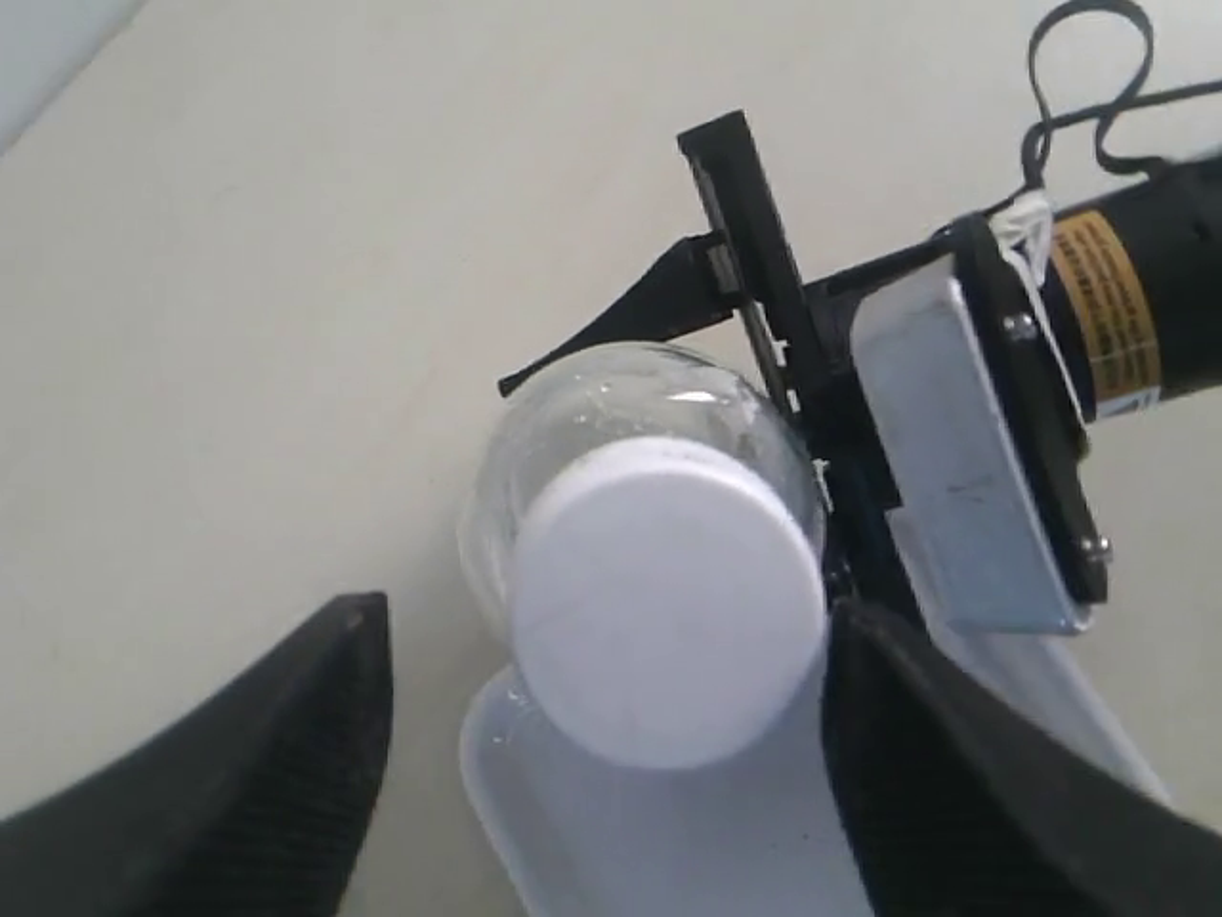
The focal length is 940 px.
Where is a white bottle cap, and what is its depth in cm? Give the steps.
Position in the image: (669, 612)
Edge pixels: (668, 438), (668, 767)
Span in the image = 767 − 438 = 329 px
True span ≈ 3.5 cm
Distance = focal length × true span / span in the image = 940 × 3.5 / 329 = 10.0 cm
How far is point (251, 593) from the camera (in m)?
0.35
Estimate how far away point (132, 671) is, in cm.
34.5
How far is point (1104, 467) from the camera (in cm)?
33.7
